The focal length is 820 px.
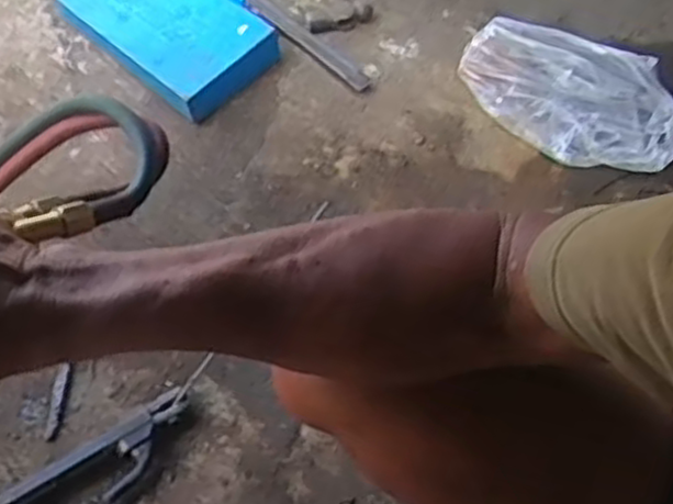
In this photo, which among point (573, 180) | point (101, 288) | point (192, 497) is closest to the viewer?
point (101, 288)

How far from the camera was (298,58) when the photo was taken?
101.0 cm

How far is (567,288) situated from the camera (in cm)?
34.7

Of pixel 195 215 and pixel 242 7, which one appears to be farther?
pixel 242 7

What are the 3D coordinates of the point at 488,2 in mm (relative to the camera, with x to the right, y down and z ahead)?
(189, -311, 1025)

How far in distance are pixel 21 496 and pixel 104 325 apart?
0.459m

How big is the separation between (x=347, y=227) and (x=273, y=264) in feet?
0.137

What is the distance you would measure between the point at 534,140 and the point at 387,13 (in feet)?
0.835

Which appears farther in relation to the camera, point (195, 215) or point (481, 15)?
point (481, 15)

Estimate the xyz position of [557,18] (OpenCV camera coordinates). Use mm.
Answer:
(276, -293, 1025)

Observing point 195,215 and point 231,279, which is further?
point 195,215

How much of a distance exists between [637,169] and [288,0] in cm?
49.9

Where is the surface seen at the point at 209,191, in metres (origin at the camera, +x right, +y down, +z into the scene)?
(-0.145, -0.069, 0.938)

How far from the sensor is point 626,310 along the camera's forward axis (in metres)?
0.321

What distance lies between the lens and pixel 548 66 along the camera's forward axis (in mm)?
932

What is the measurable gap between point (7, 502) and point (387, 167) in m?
0.510

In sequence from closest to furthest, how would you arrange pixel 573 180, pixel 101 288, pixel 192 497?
1. pixel 101 288
2. pixel 192 497
3. pixel 573 180

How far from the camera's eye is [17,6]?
45.12 inches

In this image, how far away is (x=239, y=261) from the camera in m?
0.385

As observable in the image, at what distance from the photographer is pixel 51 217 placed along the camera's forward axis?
0.422m

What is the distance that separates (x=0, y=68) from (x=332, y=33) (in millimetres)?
434

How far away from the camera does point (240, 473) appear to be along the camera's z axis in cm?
77.8

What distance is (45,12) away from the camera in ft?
3.686
